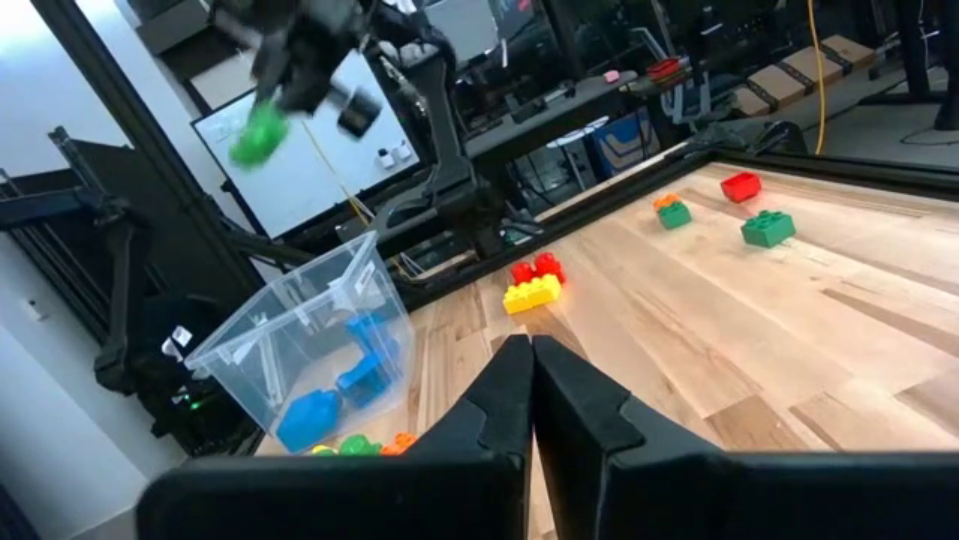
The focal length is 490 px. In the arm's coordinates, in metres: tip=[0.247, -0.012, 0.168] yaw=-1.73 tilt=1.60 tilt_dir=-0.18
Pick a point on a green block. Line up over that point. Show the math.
Green block: at (767, 230)
Going straight down, the gripper lands: below the image
Gap right in the image ≈ 0.204 m
Gap up in the image ≈ 0.348 m
Image right, in the arm's axes = (cos(yaw), sin(yaw)) = (cos(-1.73), sin(-1.73)) = (-0.159, -0.987)
Image up, in the arm's axes = (-sin(yaw), cos(yaw)) = (0.987, -0.159)
Move = gap right × image right + gap up × image up = 0.204 × (-0.159, -0.987) + 0.348 × (0.987, -0.159) = (0.311, -0.257) m
Goal = tip + move = (0.247, -0.012) + (0.311, -0.257) = (0.558, -0.269) m
Length of the move = √(0.311² + (-0.257)²) = 0.403 m
Lined up before moving (within 0.02 m)? 0.403 ≥ 0.02, so no
